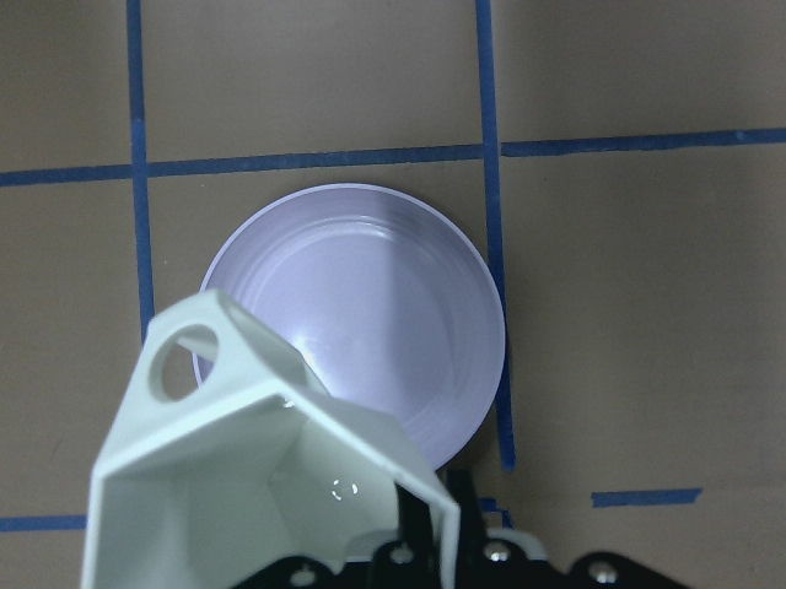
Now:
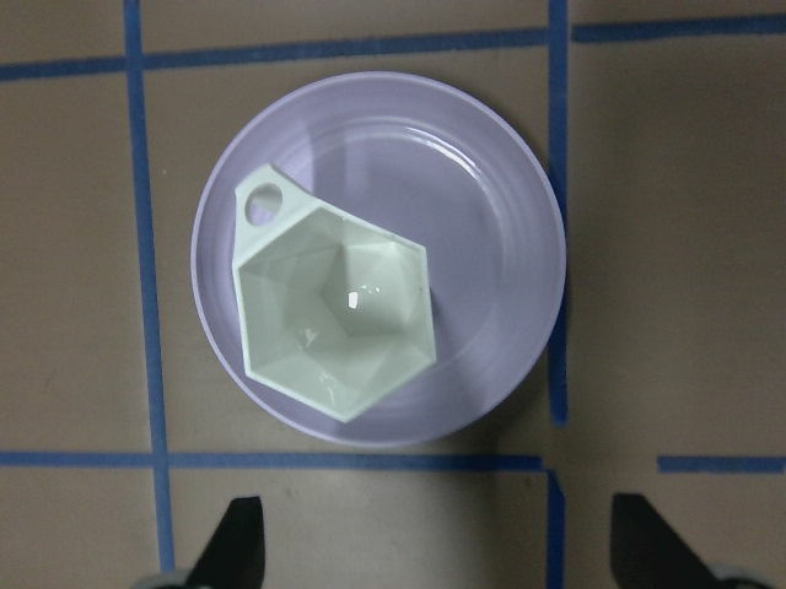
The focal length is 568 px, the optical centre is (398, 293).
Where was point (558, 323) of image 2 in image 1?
[502, 382]
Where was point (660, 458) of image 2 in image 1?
[593, 495]
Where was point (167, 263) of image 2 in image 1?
hidden
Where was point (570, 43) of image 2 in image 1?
[500, 156]
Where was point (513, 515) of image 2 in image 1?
hidden
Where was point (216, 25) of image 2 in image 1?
[211, 141]
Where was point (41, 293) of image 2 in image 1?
[49, 370]
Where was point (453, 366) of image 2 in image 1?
[415, 423]
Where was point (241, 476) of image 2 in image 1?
hidden
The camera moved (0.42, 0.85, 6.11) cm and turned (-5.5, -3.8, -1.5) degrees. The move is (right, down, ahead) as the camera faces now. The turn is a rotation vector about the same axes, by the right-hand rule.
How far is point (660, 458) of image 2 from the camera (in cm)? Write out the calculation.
In image 1: (593, 495)
Lens distortion: small
Without the rotation = (593, 495) rotated by (5.5, 3.8, 1.5) degrees = (625, 445)
Disparity in x = 625 - 660 = -35 px
Pixels from centre = 625 - 398 = 227 px
Depth = (focal length * move right - pixels from centre * move ahead) / disparity = (568 * 0.42 - 227 * 6.11) / (-35) = (238.56 - 1386.97) / (-35) = -1148.41 / (-35) = 32.8 cm
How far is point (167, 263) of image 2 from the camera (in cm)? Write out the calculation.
In image 1: hidden, so can't triangulate
Estimated depth ≈ 33.8 cm
